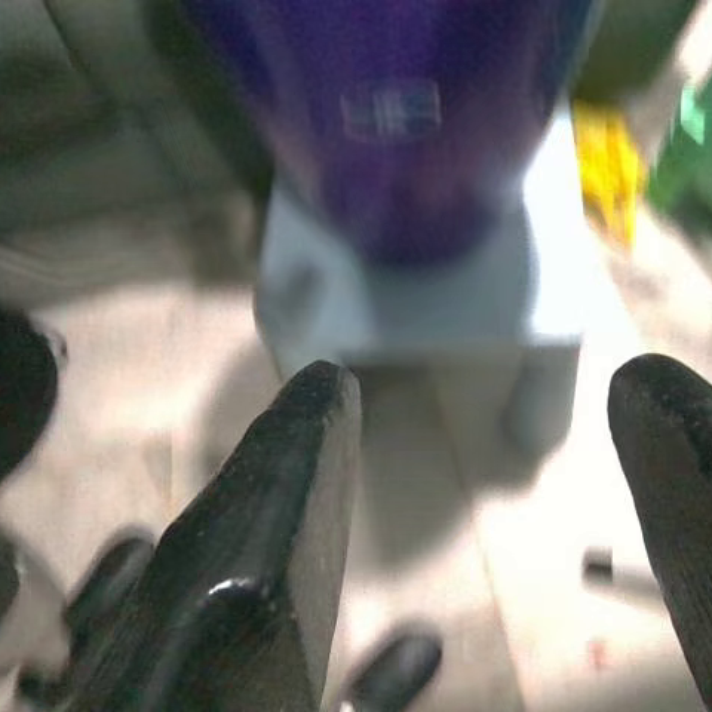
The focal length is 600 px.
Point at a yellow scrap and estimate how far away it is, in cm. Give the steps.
Location: (608, 159)
Opposite edges: (604, 108), (622, 248)
Apparent span = sqrt((622 - 604)**2 + (248 - 108)**2) = 141 px
Physical span ~ 21.1 cm
Depth = focal length * physical span / apparent span = 600 * 21.1 / 141 = 89.8 cm
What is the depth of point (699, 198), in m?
0.85
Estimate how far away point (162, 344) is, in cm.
82.9
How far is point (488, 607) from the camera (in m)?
0.69
